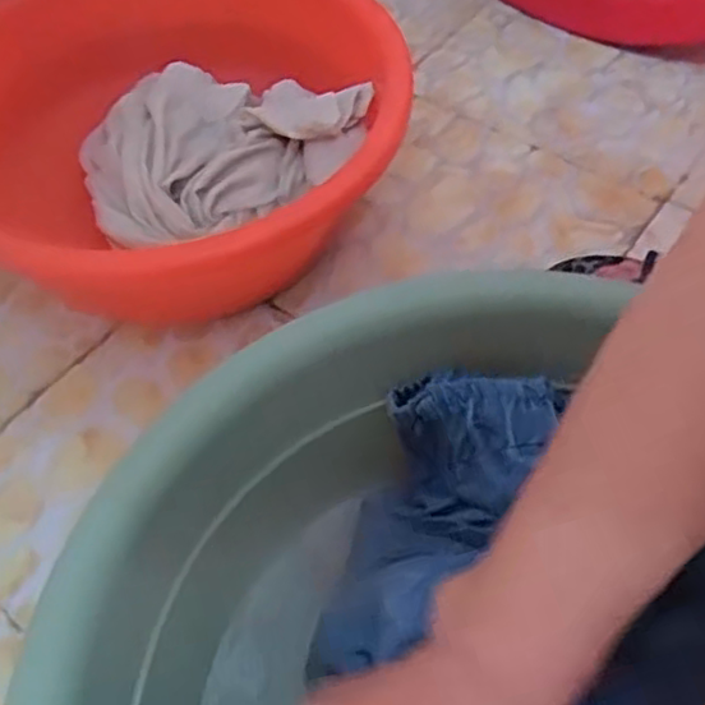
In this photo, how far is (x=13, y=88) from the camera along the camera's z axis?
69.4cm

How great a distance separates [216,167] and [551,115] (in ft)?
1.17

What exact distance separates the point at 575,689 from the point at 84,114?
649 millimetres

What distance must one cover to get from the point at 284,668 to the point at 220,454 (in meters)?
0.14

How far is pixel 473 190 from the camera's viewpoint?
2.427 feet

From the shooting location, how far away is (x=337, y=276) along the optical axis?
2.267 feet

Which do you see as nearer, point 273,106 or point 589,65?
point 273,106

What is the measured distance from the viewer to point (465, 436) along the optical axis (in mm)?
453

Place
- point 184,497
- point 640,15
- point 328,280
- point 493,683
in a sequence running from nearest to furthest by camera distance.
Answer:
1. point 493,683
2. point 184,497
3. point 328,280
4. point 640,15

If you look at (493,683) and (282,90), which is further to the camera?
(282,90)

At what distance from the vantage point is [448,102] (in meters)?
0.81

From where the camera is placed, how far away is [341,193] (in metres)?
0.56

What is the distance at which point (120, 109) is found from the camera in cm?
65.8

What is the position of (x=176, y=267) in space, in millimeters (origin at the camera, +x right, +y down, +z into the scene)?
(-115, -56, 527)

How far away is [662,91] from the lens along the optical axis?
2.650ft

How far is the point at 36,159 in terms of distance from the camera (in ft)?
2.36

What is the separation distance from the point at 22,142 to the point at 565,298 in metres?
0.51

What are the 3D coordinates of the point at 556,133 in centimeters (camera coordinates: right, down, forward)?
(19.6, -21.1, 77.8)

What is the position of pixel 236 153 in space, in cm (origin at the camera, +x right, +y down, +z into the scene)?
(-9.0, -15.4, 62.3)

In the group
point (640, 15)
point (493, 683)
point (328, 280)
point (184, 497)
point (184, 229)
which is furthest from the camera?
point (640, 15)

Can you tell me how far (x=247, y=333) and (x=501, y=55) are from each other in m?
0.43

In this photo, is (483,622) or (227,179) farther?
(227,179)

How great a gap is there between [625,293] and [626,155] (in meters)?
0.35
